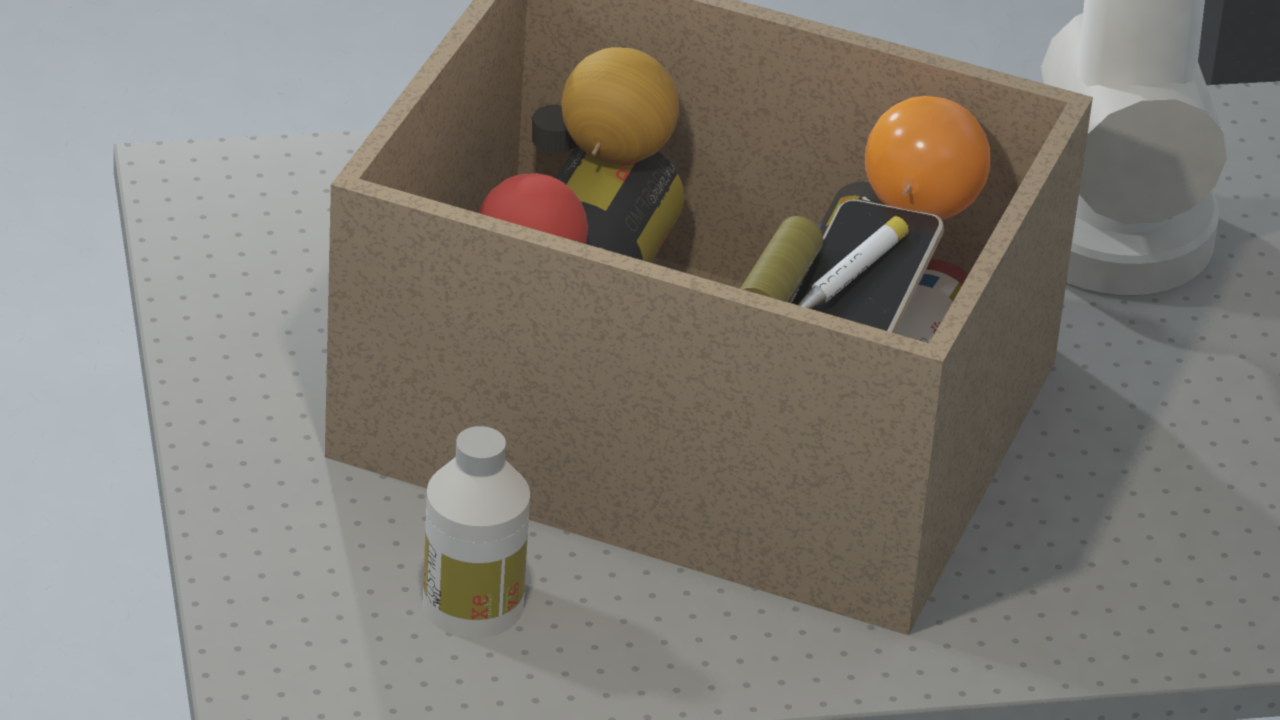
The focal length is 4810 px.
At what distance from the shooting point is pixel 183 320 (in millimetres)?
3207

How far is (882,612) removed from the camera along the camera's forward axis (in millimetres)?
3001

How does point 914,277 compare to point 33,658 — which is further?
point 33,658

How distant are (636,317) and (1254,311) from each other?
1.788 feet

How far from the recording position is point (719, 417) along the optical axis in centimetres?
295.8

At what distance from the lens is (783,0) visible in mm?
4843

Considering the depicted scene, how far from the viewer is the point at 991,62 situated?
477.9 cm

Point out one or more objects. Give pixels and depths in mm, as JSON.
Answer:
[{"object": "cap", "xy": [551, 130], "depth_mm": 3175}, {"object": "cylinder", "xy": [785, 259], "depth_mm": 3020}]

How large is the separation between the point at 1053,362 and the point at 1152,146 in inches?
6.26

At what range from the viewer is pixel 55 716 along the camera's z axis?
397.0cm

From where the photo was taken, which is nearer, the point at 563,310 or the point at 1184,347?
the point at 563,310

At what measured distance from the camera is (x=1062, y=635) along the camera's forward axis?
3.012 m

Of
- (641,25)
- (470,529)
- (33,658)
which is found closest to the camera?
(470,529)

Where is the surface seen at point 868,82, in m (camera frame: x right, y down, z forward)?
(0.149, -0.181, 3.132)

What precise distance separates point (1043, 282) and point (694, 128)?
0.880ft

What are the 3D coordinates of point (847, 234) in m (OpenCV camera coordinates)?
(0.132, -0.080, 3.071)

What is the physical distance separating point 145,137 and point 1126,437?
5.440 ft

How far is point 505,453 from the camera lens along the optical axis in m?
3.043
